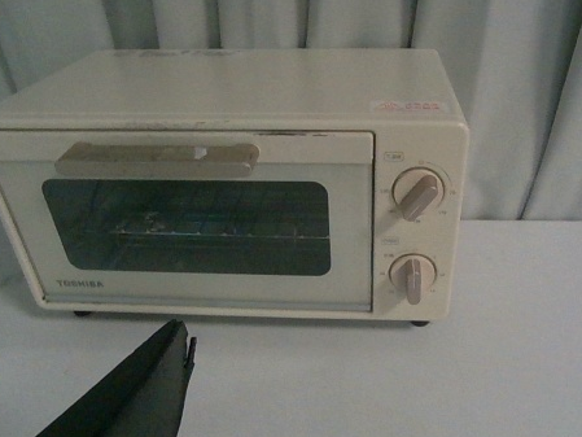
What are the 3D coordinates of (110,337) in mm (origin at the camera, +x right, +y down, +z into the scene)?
(-160, 107, 477)

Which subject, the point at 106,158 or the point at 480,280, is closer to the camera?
the point at 106,158

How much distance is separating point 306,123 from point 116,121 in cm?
13.2

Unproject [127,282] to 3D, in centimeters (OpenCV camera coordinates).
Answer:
(-13.7, 5.4, 45.0)

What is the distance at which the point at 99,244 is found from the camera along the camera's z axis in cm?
43.8

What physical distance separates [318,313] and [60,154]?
0.23 m

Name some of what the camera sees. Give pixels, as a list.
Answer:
- wire rack (204,230)

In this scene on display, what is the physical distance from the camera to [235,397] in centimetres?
41.3

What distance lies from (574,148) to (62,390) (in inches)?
21.28

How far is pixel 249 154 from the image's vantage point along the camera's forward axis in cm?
34.6

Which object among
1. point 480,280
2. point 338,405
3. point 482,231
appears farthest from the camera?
point 482,231

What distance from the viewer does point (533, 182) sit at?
573 millimetres

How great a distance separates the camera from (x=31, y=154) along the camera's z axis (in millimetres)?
386

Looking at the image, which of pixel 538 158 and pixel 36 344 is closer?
pixel 36 344

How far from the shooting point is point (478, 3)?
0.46 m

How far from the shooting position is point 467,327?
46.0 cm

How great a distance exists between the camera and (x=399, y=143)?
0.34 metres

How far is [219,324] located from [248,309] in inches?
1.99
